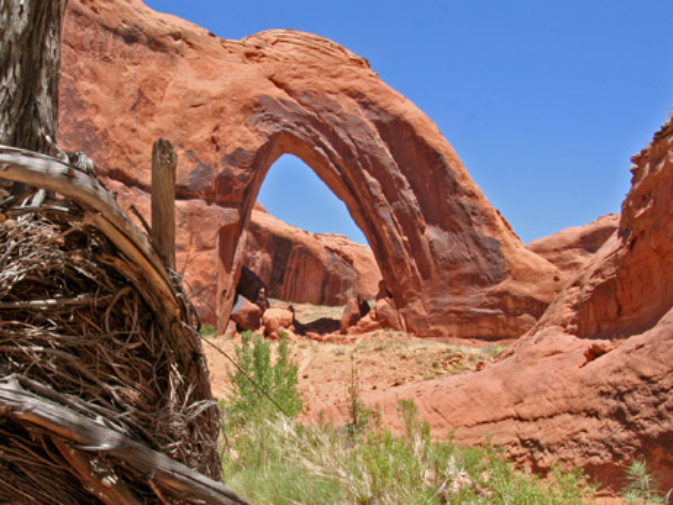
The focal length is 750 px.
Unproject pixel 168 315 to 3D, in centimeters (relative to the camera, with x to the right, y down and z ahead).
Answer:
(-61, 23, 268)

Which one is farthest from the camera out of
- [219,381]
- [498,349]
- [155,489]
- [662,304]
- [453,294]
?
[453,294]

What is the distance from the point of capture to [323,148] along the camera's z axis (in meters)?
22.9

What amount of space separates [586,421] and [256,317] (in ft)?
59.3

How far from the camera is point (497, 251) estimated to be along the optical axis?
22748mm

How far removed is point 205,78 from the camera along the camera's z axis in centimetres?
2212

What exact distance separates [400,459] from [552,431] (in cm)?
195

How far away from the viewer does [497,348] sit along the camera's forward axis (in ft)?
60.3

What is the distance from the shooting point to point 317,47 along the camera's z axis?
78.9ft

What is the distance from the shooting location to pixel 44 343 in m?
2.41

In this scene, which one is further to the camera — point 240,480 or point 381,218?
point 381,218

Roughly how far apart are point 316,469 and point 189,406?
2.45 meters

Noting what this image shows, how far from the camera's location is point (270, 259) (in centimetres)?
3604

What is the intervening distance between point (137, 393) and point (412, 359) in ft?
41.3

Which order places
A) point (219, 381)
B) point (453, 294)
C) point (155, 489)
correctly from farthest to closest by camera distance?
point (453, 294), point (219, 381), point (155, 489)

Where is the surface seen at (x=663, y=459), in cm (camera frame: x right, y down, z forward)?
(228, 145, 538)

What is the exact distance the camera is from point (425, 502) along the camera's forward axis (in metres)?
4.12

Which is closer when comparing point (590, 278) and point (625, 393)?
point (625, 393)

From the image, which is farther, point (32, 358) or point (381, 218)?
point (381, 218)

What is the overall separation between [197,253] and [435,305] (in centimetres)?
728

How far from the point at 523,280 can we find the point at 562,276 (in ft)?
4.34

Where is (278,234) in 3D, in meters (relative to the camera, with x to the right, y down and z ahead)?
(-2.89, -0.88, 36.48)

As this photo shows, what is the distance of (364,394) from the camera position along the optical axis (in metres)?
9.51
